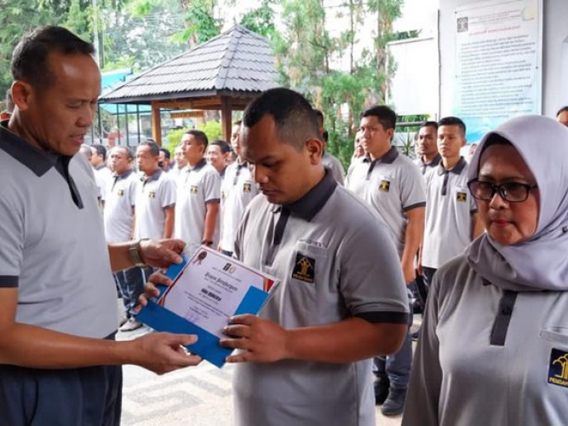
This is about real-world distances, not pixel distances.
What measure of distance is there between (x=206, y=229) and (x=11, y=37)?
17.1m

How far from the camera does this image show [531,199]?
1300 millimetres

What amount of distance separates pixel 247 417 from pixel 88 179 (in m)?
0.95

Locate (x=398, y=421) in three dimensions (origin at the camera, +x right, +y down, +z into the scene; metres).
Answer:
(0.71, 1.30, 3.57)

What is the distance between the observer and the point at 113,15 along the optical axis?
94.2 feet

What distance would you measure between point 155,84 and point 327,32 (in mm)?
3428

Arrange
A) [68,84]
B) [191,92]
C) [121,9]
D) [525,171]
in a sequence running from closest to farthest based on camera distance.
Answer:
[525,171] → [68,84] → [191,92] → [121,9]

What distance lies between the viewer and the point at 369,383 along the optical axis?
1774mm

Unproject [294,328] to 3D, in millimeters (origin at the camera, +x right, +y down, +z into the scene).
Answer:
(29, 330, 1636)

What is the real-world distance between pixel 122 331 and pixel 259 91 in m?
5.31

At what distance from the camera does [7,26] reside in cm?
1920

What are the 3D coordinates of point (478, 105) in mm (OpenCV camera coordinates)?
(2059, -1142, 6039)

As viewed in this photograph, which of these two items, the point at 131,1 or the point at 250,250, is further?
the point at 131,1

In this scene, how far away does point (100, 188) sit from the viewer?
7994 millimetres

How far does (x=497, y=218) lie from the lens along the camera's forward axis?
1.34 m

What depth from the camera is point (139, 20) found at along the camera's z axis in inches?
1315

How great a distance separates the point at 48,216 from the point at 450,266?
3.68 feet

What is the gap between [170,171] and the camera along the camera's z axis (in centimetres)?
882

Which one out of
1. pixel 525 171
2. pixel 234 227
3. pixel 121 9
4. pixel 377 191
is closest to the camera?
pixel 525 171

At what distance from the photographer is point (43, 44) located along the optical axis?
5.34 feet

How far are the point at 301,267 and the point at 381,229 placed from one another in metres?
0.26

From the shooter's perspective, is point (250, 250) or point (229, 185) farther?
point (229, 185)

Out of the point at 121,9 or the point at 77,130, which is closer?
the point at 77,130
